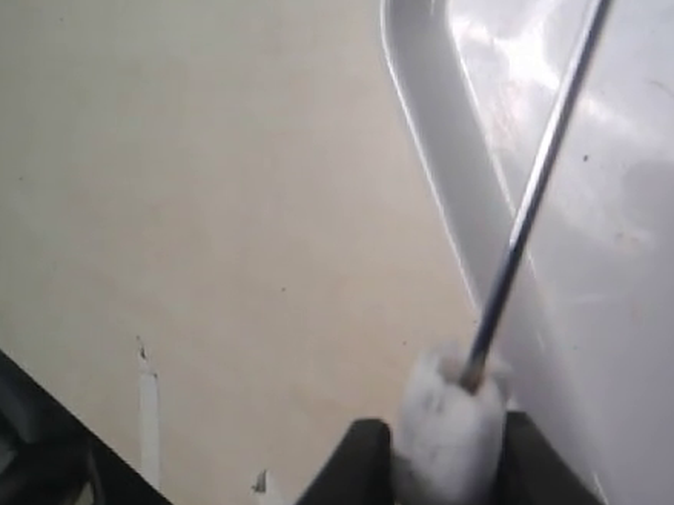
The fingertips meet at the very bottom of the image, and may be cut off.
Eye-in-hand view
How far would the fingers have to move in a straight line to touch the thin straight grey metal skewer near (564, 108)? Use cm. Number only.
10.3

